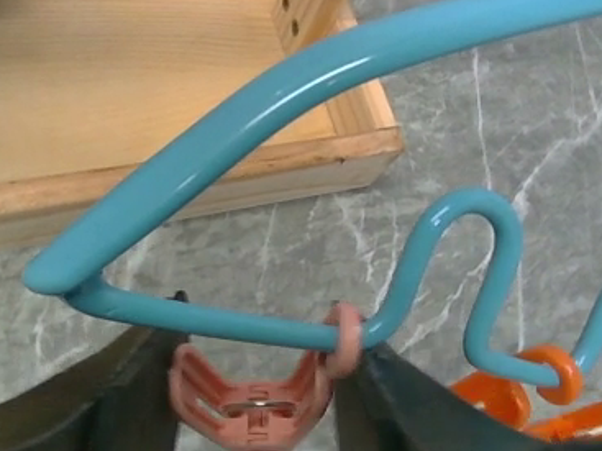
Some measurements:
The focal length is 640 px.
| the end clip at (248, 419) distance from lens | 13.7 centimeters |
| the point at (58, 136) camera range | 37.1 centimeters |
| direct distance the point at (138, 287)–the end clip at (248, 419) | 23.8 centimeters |
